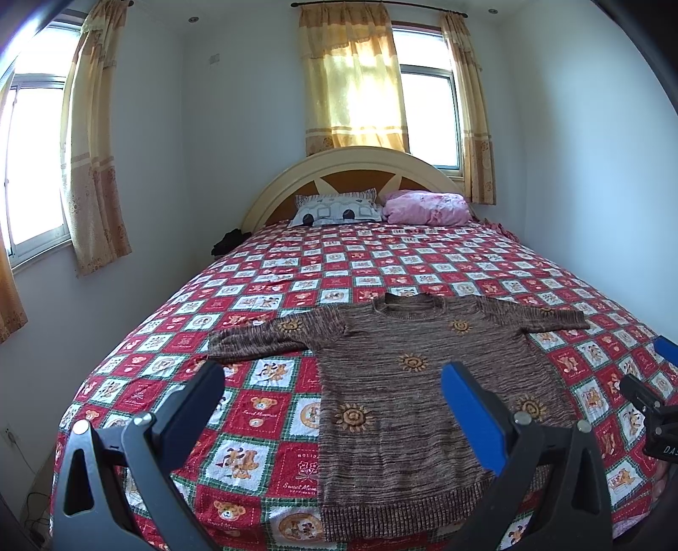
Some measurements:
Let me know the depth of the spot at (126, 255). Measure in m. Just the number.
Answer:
1.17
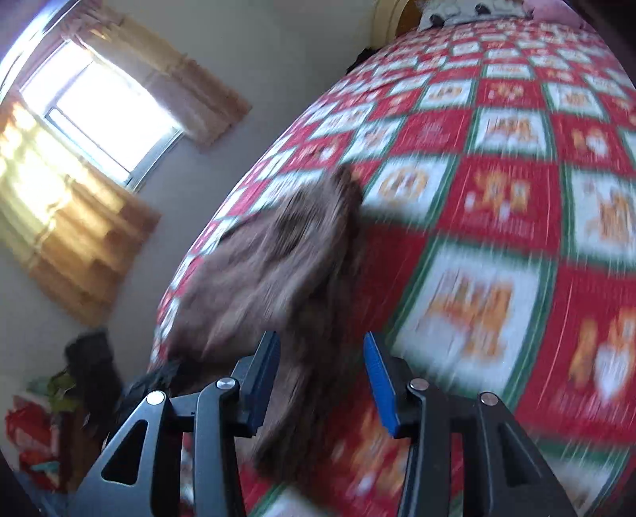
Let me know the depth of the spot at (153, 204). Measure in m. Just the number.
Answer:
1.04
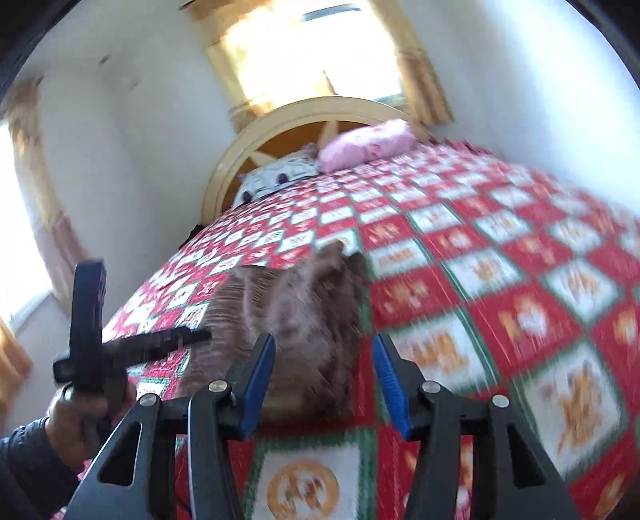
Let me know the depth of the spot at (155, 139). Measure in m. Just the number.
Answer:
1.52
